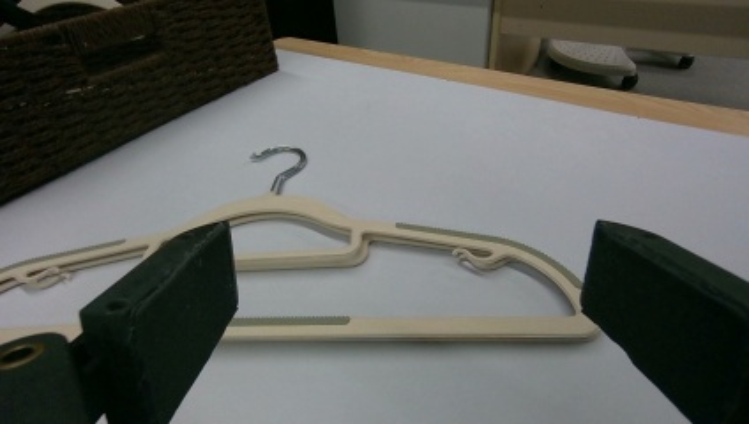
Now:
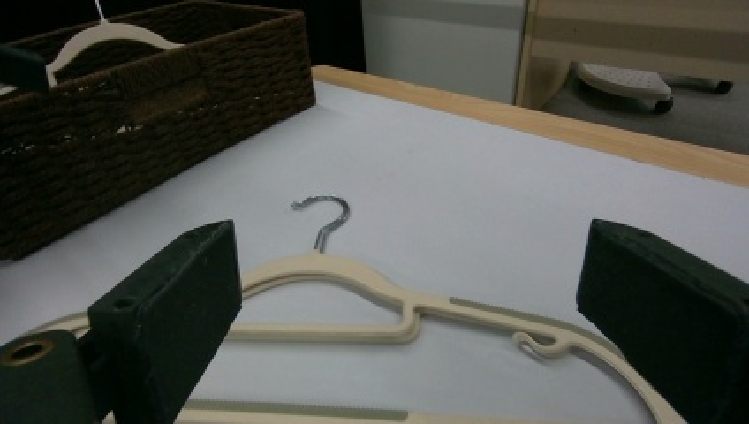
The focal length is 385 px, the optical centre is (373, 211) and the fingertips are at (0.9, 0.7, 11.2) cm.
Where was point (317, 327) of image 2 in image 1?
[269, 255]
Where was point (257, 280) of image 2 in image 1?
[214, 220]
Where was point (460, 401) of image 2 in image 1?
[401, 309]
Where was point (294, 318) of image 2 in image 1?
[248, 250]
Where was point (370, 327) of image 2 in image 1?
[318, 252]
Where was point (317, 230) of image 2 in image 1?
[274, 176]
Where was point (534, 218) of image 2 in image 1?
[484, 157]
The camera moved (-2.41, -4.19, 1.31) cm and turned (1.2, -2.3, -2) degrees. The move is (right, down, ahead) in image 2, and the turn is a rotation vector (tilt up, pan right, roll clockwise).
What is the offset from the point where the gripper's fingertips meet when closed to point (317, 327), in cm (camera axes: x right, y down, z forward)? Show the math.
In image 1: (269, 255)
Lens distortion: small
Corrected for the turn = (269, 255) rotated by (-1.2, 2.3, 2) degrees = (284, 259)
Disparity in y = 259 - 327 = -68 px
Pixels from centre = 259 - 211 = 48 px
Depth = (focal length * move down - pixels from centre * move ahead) / disparity = (385 * (-4.19) - 48 * 1.31) / (-68) = (-1613.15 - 62.88) / (-68) = -1676.03 / (-68) = 24.6 cm
Right of the camera = (x - centre x) * depth / focal length = (317 - 373) * 24.6 / 385 = -3.6 cm
Down from the camera = (y - centre y) * depth / focal length = (327 - 211) * 24.6 / 385 = 7.4 cm
Offset = (right, down, depth) - fingertips = (-3.6, 7.4, 24.6) - (0.9, 0.7, 11.2) = (-4.5, 6.7, 13.4) cm
Between the fingers? no
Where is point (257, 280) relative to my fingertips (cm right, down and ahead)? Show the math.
In image 1: (214, 220)
Lens distortion: small
Corrected for the turn = (214, 220) rotated by (-1.2, 2.3, 2) degrees = (231, 223)
Disparity in y = 223 - 280 = -57 px
Pixels from centre = 223 - 211 = 12 px
Depth = (focal length * move down - pixels from centre * move ahead) / disparity = (385 * (-4.19) - 12 * 1.31) / (-57) = (-1613.15 - 15.72) / (-57) = -1628.87 / (-57) = 28.6 cm
Right of the camera = (x - centre x) * depth / focal length = (257 - 373) * 28.6 / 385 = -8.6 cm
Down from the camera = (y - centre y) * depth / focal length = (280 - 211) * 28.6 / 385 = 5.1 cm
Offset = (right, down, depth) - fingertips = (-8.6, 5.1, 28.6) - (0.9, 0.7, 11.2) = (-9.5, 4.4, 17.4) cm
Between the fingers? no
